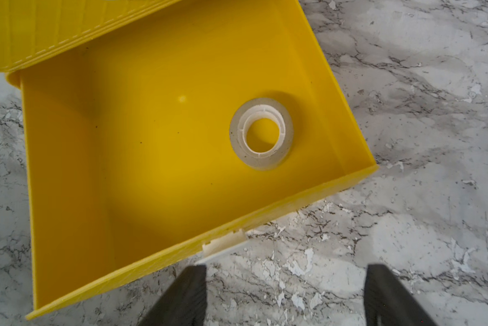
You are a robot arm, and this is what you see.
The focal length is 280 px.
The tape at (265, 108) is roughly 0.05 metres across.
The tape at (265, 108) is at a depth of 0.20 metres.
